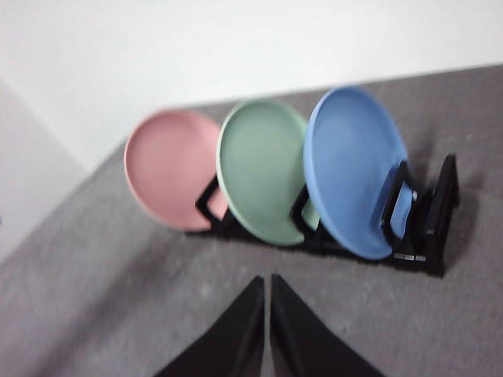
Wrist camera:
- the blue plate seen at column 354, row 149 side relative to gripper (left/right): right
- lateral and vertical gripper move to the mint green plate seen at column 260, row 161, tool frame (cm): left 0.7, then down 6.2
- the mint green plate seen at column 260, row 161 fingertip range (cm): 38.2
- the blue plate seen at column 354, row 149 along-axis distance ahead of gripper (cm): 34.4
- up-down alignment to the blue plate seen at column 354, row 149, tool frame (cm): down 3.8
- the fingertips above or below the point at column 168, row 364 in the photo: above
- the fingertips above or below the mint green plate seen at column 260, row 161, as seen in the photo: below
